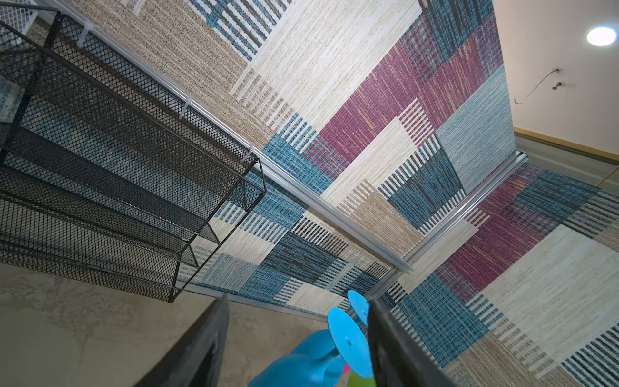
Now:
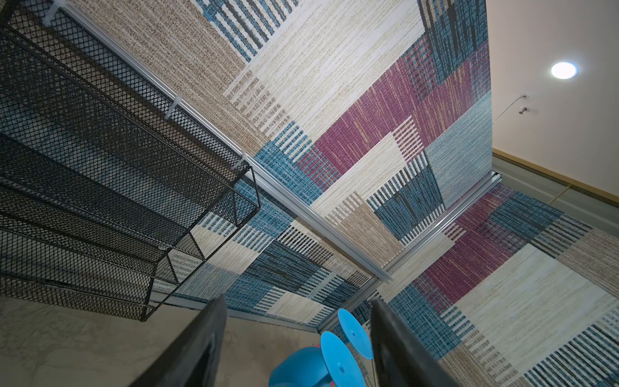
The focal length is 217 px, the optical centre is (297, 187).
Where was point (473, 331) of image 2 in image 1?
[502, 319]
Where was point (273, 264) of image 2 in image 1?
[289, 255]
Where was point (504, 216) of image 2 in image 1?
[532, 197]
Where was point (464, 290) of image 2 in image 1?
[490, 277]
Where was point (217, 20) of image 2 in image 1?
[219, 25]
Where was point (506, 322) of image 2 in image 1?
[538, 309]
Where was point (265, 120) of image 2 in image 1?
[270, 114]
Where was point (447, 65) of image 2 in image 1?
[451, 42]
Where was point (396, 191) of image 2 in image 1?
[408, 177]
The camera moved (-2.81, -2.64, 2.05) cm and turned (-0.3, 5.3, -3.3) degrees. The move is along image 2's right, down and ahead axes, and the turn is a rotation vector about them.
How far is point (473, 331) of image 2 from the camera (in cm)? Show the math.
Same point in image 1: (502, 319)
Lens distortion: small, but non-square pixels can throw off triangulation
Depth ~ 69.5 cm
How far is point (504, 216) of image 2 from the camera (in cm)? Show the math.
Same point in image 1: (532, 197)
Lens distortion: small
Without the rotation = (532, 197) rotated by (0.3, -5.3, 3.3) degrees = (491, 207)
Disparity in x = 491 - 504 = -13 px
Pixels from centre = 491 - 297 = 194 px
Depth = (focal length * move right - pixels from centre * move ahead) / disparity = (217 * (-2.81) - 194 * 2.05) / (-13) = (-609.77 - 397.7) / (-13) = -1007.47 / (-13) = 77.5 cm
